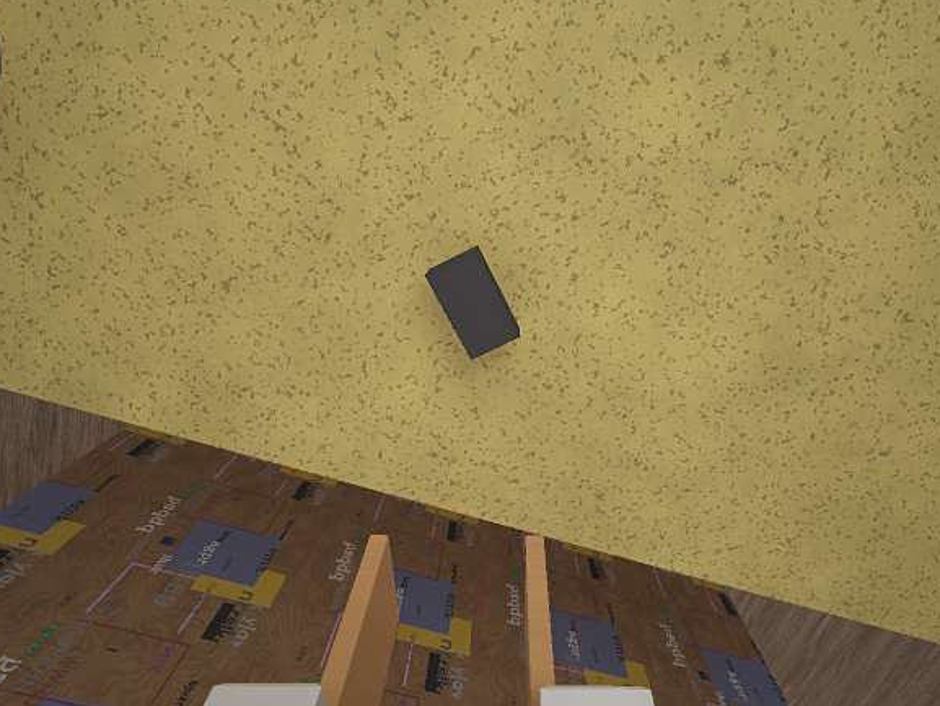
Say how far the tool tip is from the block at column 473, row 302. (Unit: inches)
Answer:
8
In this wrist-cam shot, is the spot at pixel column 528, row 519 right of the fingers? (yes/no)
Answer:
yes
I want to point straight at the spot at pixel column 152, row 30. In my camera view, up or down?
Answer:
up
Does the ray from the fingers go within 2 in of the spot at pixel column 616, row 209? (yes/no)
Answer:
no
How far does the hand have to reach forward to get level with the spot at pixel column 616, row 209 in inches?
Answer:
9
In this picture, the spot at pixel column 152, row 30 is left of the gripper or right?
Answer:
left
